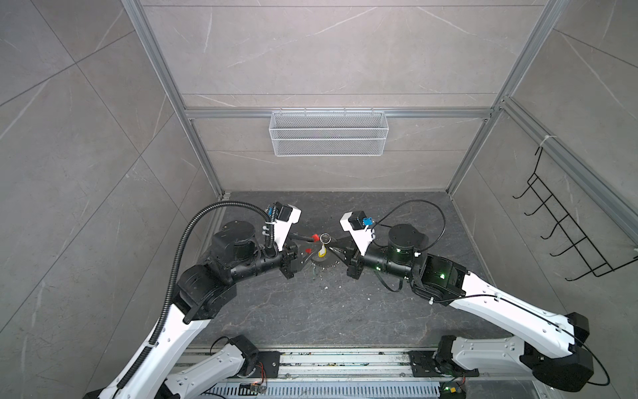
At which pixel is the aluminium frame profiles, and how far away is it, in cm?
(583, 160), 64.0 cm
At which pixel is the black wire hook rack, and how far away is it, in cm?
(580, 242), 63.9 cm
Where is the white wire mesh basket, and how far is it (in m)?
(362, 136), 0.900 m
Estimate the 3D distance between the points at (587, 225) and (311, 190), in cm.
97.8
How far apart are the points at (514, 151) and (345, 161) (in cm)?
64.9
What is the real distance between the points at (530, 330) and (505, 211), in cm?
65.2
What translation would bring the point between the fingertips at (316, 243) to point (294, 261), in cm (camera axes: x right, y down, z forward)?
-4.2, 2.9, -7.0
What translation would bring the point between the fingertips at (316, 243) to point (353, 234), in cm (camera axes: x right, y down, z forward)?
7.9, -2.7, -6.4
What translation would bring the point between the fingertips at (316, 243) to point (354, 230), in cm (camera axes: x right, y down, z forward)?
8.0, -3.5, -6.7
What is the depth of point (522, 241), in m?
0.845
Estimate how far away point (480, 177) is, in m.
1.053
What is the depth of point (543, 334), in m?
0.401
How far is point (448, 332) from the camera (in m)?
0.821
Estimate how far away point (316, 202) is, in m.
1.185
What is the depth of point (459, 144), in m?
1.057
